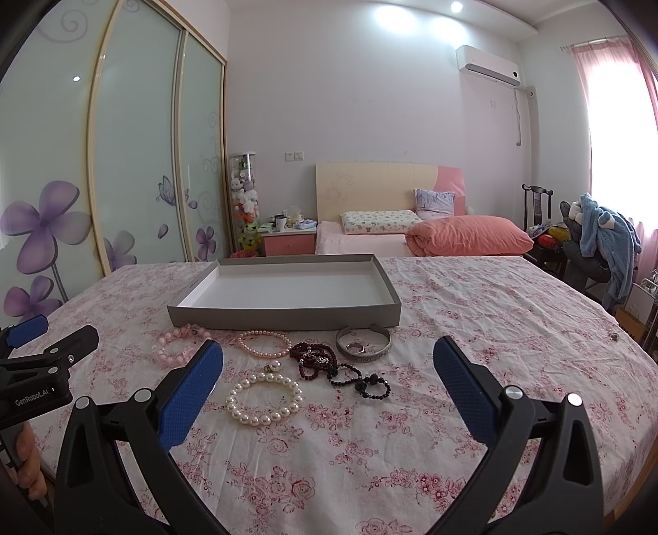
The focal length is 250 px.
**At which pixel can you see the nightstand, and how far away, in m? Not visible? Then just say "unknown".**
(287, 243), 2.146m

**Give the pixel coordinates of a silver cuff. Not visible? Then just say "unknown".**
(358, 350)

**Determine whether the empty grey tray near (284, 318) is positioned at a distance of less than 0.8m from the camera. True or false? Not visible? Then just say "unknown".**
True.

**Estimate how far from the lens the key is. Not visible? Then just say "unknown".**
unknown

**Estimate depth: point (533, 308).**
0.320m.

